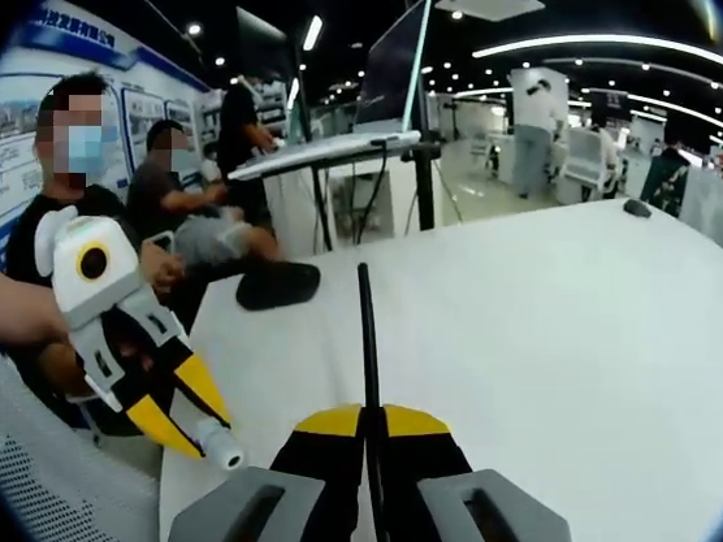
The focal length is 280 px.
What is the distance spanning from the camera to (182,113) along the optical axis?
8.496 feet

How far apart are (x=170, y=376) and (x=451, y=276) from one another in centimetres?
28.5

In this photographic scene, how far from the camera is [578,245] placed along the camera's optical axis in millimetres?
330

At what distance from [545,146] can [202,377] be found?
3696mm

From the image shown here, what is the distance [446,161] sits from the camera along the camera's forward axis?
4752 millimetres

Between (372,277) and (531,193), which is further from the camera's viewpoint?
(531,193)

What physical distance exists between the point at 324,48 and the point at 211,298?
516.1 centimetres

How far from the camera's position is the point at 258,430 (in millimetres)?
156

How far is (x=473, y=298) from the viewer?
0.854ft

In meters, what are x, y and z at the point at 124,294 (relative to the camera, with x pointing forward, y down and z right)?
(0.150, 0.017, -0.179)

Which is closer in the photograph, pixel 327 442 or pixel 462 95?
pixel 327 442

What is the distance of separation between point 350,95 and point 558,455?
5515 mm

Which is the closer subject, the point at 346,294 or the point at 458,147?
the point at 346,294

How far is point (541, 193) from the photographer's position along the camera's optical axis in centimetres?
288.7

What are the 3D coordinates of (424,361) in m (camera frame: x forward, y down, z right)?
(0.200, 0.070, 0.048)

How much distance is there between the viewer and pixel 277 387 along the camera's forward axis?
0.191 meters

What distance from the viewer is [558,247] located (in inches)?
13.01

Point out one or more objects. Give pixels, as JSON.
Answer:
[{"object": "cable", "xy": [368, 328]}]
